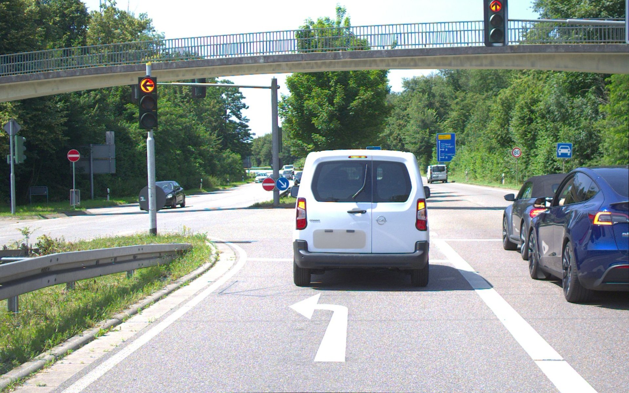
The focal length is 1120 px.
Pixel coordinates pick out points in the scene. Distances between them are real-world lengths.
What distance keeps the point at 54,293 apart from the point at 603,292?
609cm

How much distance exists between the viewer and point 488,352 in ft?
31.6

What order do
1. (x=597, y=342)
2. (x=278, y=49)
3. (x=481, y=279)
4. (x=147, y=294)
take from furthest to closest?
(x=278, y=49) → (x=481, y=279) → (x=147, y=294) → (x=597, y=342)

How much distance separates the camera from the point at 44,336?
9619 millimetres

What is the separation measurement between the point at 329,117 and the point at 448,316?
44.5 metres

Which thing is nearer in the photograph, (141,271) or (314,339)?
(314,339)

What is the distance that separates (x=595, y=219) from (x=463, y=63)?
32439mm

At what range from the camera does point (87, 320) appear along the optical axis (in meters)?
10.5

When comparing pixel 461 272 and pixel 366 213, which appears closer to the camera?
pixel 366 213

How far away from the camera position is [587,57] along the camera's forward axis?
42.6 meters

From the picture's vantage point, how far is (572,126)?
213ft

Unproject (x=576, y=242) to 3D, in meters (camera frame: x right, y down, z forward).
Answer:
(3.09, 0.58, 13.15)

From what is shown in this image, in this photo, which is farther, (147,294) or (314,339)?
(147,294)

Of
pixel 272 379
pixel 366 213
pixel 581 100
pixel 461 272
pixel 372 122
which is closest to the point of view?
pixel 272 379

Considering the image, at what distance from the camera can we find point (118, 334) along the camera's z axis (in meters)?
10.6

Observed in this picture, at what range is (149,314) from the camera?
12.0m

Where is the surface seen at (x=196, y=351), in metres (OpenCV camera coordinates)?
(-0.97, 1.33, 9.46)

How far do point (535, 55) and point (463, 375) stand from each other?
36.3 meters

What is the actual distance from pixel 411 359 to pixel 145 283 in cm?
563

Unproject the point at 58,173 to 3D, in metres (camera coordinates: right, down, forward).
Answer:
(-18.10, -1.35, 79.97)

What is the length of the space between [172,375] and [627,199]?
6.10 m

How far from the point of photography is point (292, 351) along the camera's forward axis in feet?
31.7

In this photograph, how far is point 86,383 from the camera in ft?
26.3
